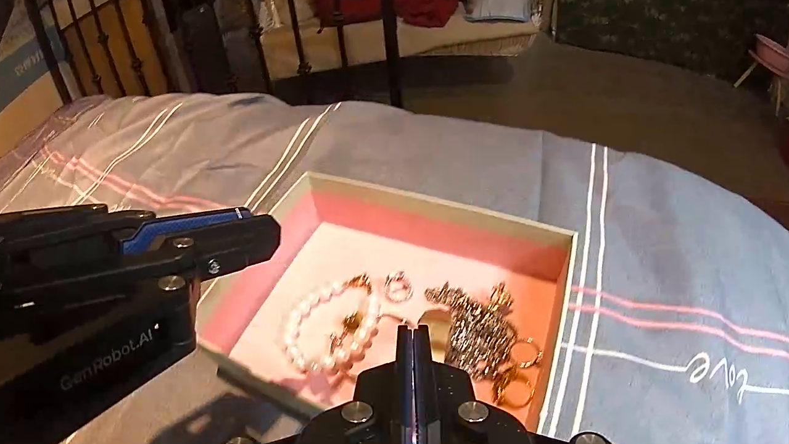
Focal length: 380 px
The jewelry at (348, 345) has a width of 2.8 inches.
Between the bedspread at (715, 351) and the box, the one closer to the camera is the bedspread.
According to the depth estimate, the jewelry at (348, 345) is 9.2 inches from the camera.
